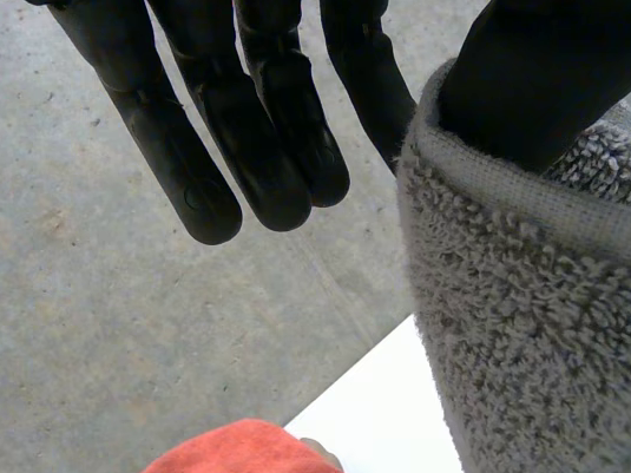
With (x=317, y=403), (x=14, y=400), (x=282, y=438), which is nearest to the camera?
(x=282, y=438)

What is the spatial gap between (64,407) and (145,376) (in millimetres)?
99

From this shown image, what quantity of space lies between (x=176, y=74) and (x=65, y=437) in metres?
0.491

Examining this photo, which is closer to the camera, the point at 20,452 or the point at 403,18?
the point at 20,452

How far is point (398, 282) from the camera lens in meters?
0.741

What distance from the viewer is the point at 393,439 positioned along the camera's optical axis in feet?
1.580

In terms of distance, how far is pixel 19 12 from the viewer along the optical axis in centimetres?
58.7

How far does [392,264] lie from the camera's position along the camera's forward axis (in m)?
0.738

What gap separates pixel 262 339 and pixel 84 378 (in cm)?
23.1

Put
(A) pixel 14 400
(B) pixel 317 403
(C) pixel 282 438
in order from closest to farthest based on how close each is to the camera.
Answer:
(C) pixel 282 438
(A) pixel 14 400
(B) pixel 317 403

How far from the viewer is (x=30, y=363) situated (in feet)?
1.899

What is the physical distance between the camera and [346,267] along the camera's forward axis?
714 mm

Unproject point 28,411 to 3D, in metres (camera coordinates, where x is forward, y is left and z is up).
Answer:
(0.577, 0.349, -0.213)

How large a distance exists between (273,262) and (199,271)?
10.3 cm

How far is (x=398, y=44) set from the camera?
0.756 metres

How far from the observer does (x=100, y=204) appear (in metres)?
0.609

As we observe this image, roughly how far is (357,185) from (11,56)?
0.485 meters

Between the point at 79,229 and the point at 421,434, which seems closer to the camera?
the point at 421,434

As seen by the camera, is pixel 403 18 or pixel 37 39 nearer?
pixel 37 39

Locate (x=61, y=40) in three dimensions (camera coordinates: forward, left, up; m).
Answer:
(0.601, 0.323, 0.250)

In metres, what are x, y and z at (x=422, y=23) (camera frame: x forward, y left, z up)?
(0.772, -0.182, 0.362)

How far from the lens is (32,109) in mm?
588

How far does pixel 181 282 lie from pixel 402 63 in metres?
0.493
